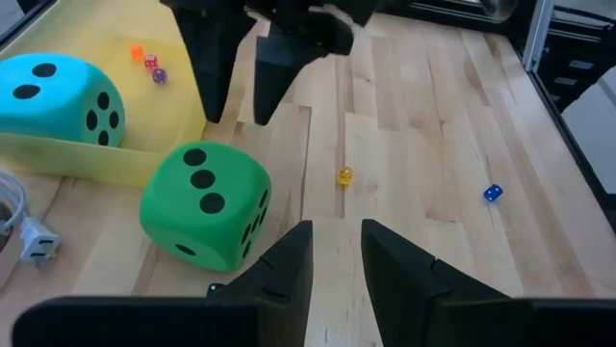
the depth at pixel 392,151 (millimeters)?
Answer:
The depth is 373 millimeters.
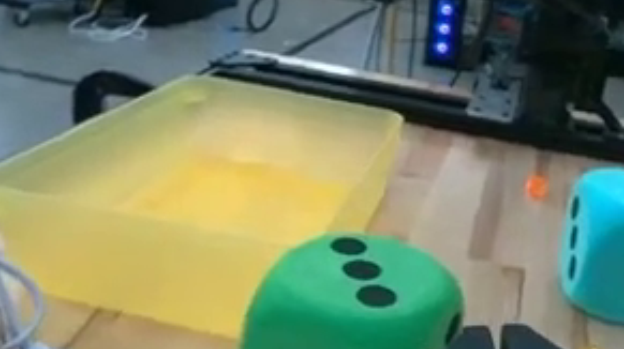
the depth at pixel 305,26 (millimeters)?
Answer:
The depth is 4926 millimeters.
